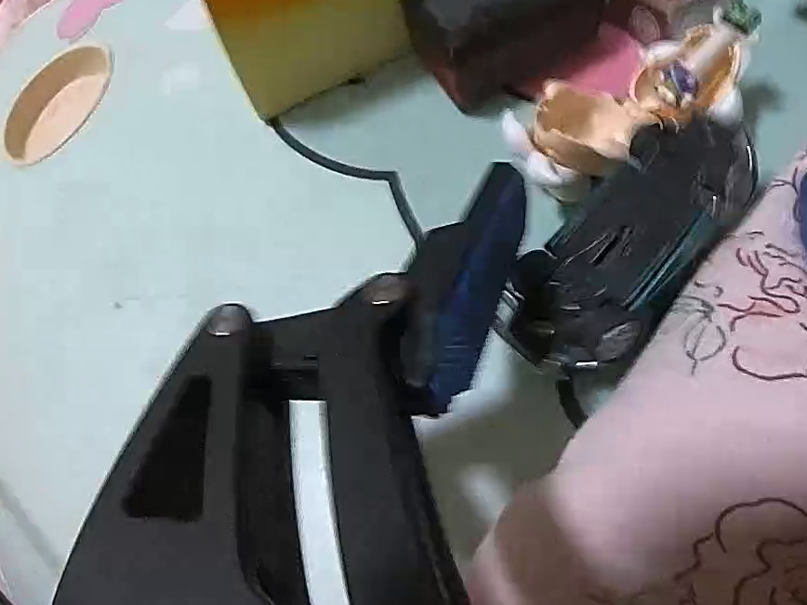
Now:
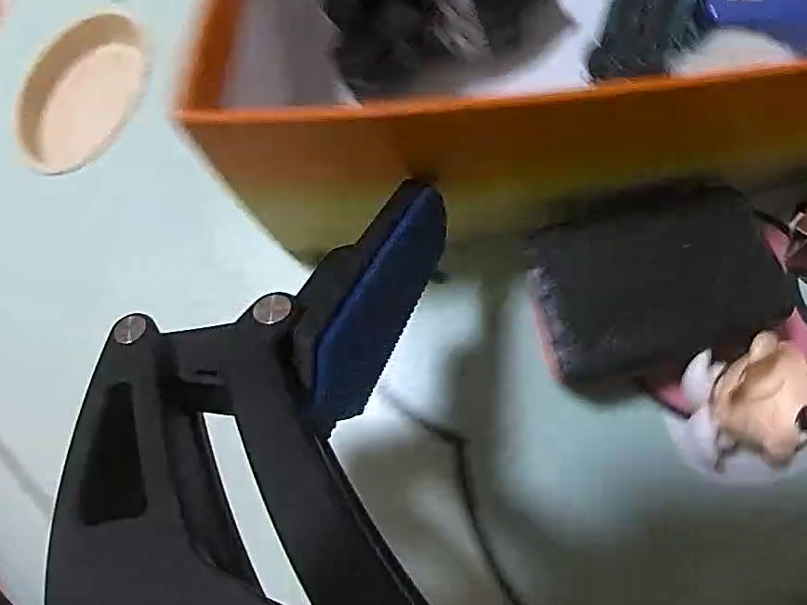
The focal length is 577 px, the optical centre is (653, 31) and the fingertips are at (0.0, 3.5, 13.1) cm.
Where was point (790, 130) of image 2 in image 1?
out of view
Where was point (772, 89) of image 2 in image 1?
out of view
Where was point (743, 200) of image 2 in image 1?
out of view
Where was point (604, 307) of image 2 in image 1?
[475, 7]
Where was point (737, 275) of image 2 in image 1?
out of view
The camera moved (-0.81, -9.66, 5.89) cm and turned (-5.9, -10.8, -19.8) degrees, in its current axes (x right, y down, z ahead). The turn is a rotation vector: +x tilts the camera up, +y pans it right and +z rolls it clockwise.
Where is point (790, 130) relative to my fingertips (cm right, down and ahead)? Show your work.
Match in image 1: out of view, so can't triangulate
Depth by eye ≈ 13.7 cm
Right of the camera ≈ 3.4 cm
Down from the camera ≈ 2.4 cm
From the fingertips = (right, down, depth) - fingertips = (3.4, 2.4, 13.7) - (0.0, 3.5, 13.1) = (3.4, -1.1, 0.6) cm
Between the fingers? maybe
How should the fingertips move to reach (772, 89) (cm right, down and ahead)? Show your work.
Match in image 1: out of view, so can't triangulate
Depth by eye ≈ 11.9 cm
Right of the camera = (x - centre x) * depth / focal length = (772 - 653) * 11.9 / 577 = 2.5 cm
Down from the camera = (y - centre y) * depth / focal length = (89 - 31) * 11.9 / 577 = 1.2 cm
From the fingertips = (right, down, depth) - fingertips = (2.5, 1.2, 11.9) - (0.0, 3.5, 13.1) = (2.5, -2.3, -1.2) cm
Between the fingers? no
